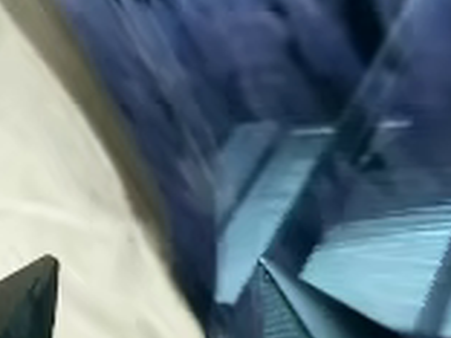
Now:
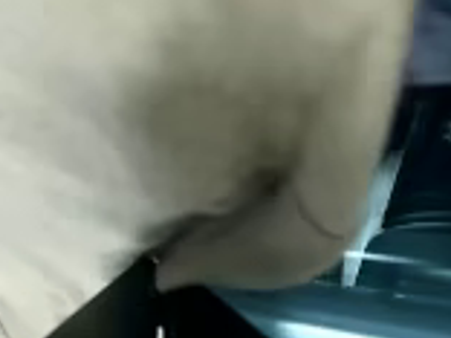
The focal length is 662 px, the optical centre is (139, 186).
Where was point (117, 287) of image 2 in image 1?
on the gripper
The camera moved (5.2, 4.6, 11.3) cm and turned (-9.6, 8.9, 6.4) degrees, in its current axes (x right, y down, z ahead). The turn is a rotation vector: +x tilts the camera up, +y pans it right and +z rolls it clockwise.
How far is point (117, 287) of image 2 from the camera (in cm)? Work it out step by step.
Same point in image 1: it moves with the camera, so can't triangulate
Estimated depth ~ 16.7 cm
